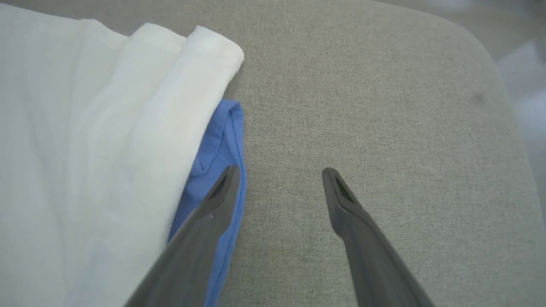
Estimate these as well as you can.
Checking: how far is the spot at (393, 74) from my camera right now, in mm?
Somewhere near 195 mm.
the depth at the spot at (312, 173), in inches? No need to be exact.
Somewhere near 6 in.
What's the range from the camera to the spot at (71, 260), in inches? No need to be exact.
I'd estimate 5 in.
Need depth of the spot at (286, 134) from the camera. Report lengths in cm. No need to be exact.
About 16 cm from the camera.
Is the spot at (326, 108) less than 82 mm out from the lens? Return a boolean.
False
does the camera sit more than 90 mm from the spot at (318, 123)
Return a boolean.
True
